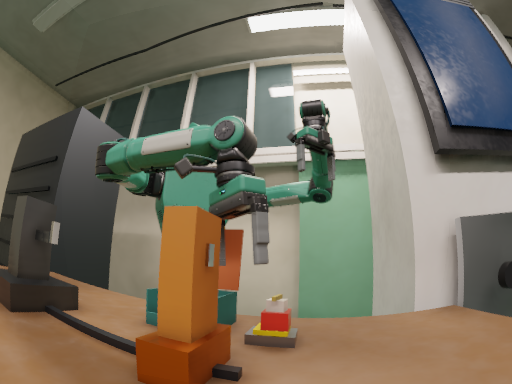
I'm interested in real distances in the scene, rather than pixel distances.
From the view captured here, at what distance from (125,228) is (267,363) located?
2886 mm

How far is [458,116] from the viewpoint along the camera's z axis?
21.62 inches

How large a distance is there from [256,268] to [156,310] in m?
1.852

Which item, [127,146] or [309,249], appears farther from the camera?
[309,249]

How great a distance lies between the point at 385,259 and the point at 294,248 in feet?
4.551

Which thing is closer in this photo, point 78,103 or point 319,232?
point 319,232

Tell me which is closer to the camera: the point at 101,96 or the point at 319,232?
the point at 319,232

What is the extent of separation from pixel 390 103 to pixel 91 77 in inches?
159.10

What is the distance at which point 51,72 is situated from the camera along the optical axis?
2.647 metres

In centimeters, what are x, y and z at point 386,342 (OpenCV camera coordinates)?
(20.7, 23.9, 30.4)

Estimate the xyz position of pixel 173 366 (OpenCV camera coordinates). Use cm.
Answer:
(-7.5, 15.9, 17.8)

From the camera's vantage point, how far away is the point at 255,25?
2277mm

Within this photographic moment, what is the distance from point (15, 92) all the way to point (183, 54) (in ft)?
9.231

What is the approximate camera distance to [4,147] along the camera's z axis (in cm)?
223.6

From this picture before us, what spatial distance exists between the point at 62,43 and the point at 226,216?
12.235 ft

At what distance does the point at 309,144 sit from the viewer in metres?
0.682

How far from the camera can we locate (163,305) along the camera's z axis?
223mm

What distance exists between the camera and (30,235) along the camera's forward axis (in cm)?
33.3

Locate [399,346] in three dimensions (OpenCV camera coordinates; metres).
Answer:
(0.214, 0.230, 0.275)

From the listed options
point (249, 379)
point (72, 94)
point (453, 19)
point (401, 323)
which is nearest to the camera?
point (249, 379)

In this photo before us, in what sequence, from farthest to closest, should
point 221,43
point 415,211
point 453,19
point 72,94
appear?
1. point 72,94
2. point 221,43
3. point 453,19
4. point 415,211

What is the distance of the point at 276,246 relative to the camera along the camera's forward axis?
87.83 inches

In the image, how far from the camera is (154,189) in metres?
0.967
